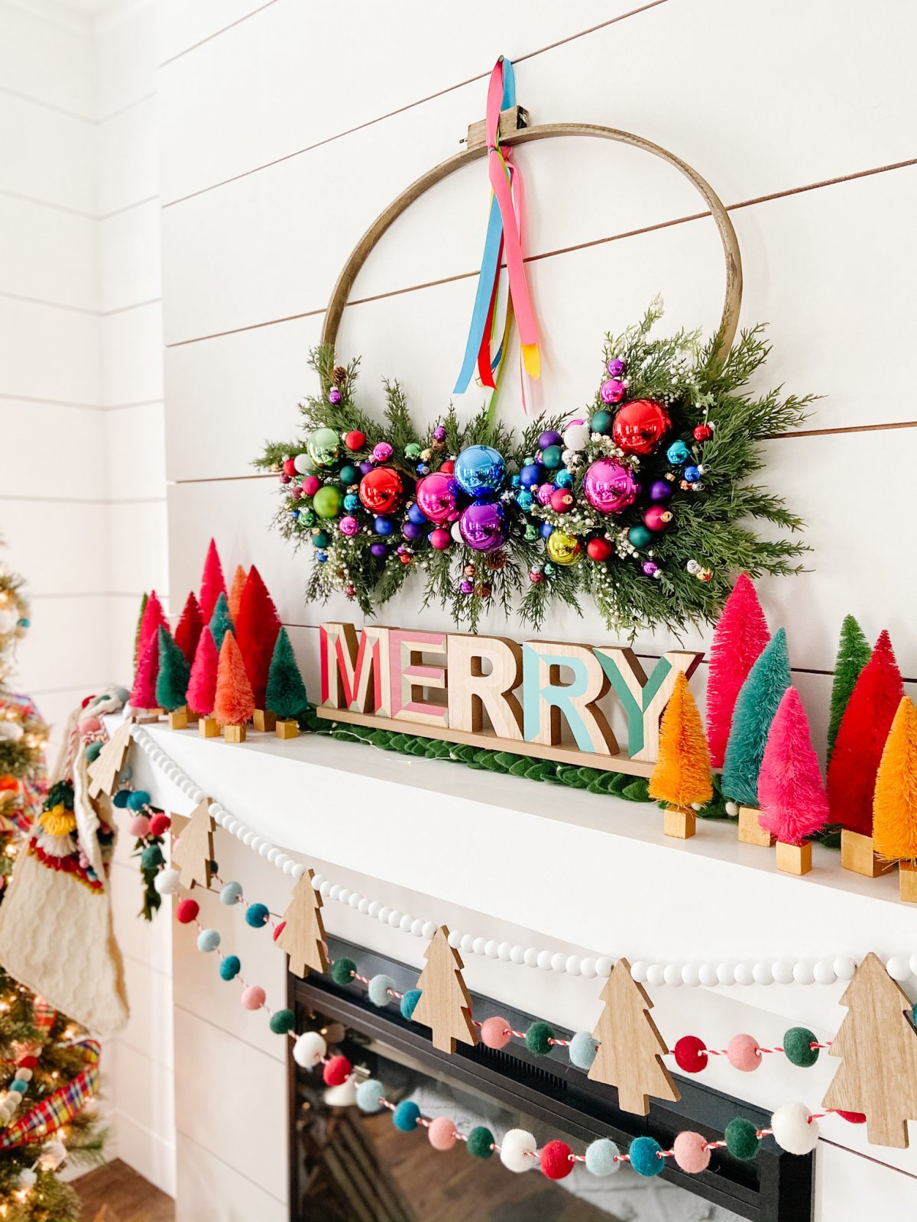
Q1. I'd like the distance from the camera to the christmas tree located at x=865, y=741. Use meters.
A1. 1.12

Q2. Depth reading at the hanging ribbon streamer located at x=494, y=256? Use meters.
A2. 1.48

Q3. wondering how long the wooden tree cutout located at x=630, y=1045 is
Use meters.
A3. 0.16

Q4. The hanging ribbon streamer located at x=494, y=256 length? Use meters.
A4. 0.45

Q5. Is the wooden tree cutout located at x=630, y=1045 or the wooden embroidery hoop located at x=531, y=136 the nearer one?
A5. wooden tree cutout

